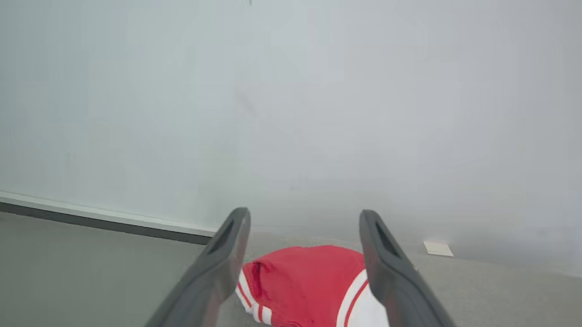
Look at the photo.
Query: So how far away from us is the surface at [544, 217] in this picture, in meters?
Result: 0.569 meters
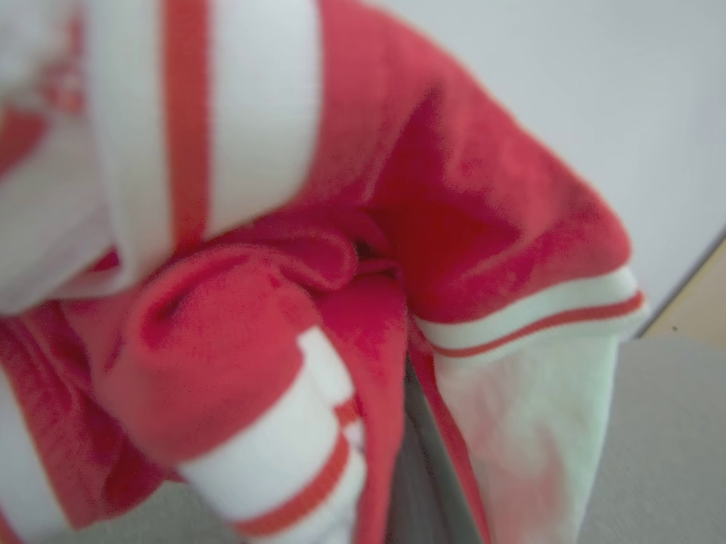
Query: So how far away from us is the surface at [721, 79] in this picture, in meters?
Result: 0.445 meters
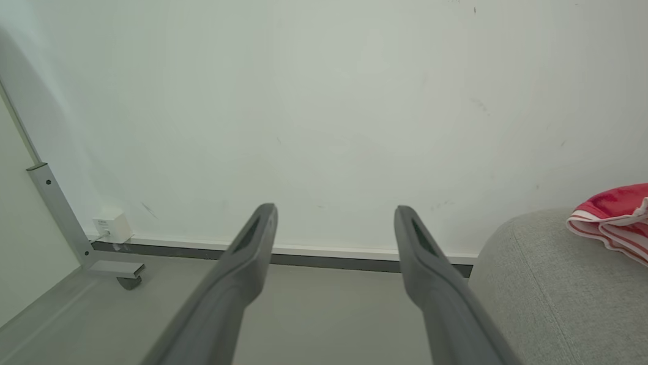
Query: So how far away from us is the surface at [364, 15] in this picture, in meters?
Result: 0.543 meters
